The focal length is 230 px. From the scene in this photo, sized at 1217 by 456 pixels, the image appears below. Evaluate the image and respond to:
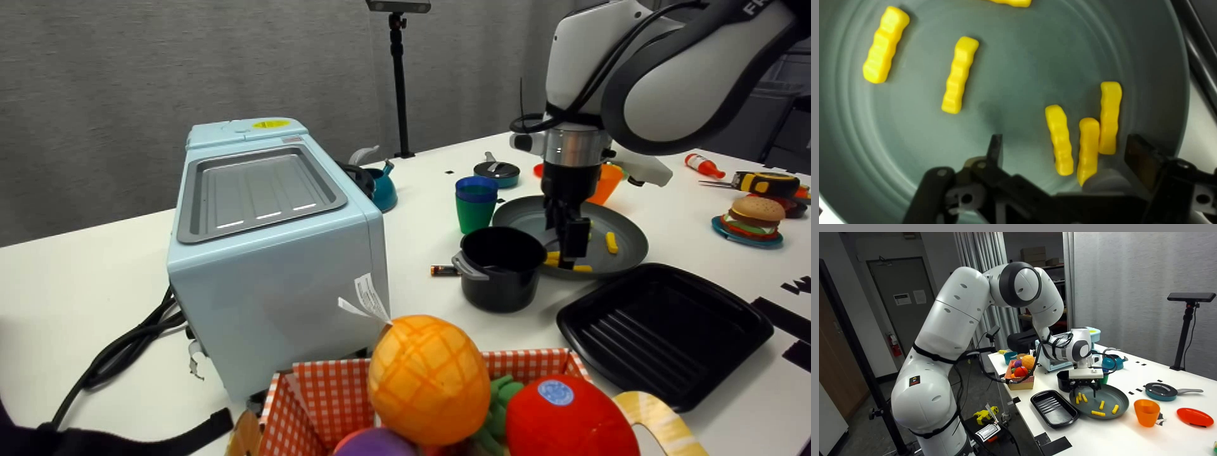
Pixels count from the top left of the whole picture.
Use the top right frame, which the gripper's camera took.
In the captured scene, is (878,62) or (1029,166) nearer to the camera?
(878,62)

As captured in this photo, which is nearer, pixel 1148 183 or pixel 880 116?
pixel 1148 183

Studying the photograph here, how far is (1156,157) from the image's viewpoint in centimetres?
12.6

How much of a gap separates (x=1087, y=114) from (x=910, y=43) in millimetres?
135

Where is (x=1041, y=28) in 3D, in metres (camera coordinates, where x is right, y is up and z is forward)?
(0.015, 0.058, 0.155)

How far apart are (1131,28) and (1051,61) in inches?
2.08

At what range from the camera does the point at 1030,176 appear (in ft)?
0.590

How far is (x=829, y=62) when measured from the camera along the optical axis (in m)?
0.148

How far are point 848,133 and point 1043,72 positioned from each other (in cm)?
14.8

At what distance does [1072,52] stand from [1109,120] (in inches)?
2.10

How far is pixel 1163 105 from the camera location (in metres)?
0.141

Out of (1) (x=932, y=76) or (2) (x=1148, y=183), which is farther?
(1) (x=932, y=76)

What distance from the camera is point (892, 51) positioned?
0.512 ft

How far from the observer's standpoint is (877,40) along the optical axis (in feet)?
0.491

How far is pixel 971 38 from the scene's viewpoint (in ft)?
0.518

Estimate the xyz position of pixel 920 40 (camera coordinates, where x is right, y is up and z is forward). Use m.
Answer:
(-0.069, 0.050, 0.159)

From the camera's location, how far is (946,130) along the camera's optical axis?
174mm

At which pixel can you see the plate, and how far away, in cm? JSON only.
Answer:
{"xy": [1021, 61], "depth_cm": 16.1}
